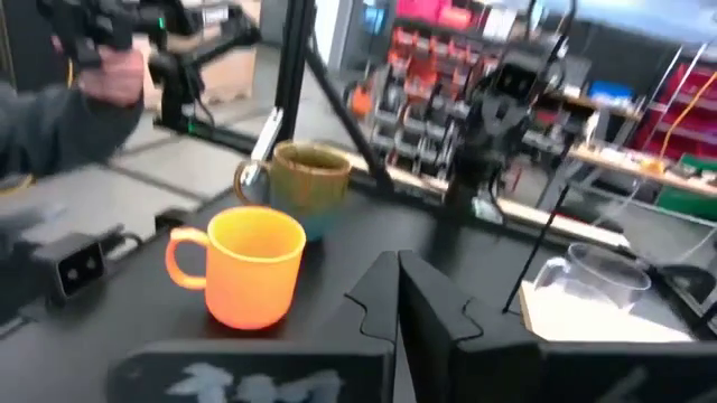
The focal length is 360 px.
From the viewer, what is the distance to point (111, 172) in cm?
238.7

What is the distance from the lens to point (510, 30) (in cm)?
200.2

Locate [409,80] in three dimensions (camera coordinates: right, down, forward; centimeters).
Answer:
(29.9, -75.1, 222.6)

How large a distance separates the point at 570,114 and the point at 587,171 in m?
0.544

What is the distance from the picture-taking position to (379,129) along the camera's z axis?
7.468 feet

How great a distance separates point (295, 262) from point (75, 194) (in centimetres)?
237.9

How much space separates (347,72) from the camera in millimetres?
5208

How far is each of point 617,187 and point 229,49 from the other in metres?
3.240

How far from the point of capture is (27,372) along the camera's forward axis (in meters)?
0.264

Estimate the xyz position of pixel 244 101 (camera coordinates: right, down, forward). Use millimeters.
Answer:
(-1200, -1035, 3716)

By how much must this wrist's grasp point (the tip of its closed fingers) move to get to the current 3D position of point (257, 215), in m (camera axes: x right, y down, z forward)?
(-0.115, -0.004, 0.254)

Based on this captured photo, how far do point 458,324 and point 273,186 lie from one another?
0.417 meters

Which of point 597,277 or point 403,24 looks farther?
point 403,24

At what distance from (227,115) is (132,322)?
11.677ft

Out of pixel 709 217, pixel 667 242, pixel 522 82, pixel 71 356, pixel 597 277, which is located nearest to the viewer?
pixel 71 356

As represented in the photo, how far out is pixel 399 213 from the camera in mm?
637

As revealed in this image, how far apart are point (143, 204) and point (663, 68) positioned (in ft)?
14.436

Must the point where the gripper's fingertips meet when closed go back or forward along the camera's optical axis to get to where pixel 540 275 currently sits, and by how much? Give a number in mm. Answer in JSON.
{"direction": "forward", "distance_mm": 248}

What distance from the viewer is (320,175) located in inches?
16.99

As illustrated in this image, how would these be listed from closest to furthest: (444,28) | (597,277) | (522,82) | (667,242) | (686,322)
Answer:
(597,277) < (522,82) < (686,322) < (444,28) < (667,242)

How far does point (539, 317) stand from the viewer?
0.386 metres

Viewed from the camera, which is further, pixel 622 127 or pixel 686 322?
pixel 622 127

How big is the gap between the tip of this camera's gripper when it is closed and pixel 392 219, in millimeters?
503

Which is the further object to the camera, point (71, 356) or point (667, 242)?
point (667, 242)

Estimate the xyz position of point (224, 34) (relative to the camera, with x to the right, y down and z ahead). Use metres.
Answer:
(-0.305, -0.375, 0.802)

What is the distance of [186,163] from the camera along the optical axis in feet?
9.035

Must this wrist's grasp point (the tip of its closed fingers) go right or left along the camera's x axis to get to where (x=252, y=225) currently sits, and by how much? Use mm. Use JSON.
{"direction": "left", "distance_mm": 120}
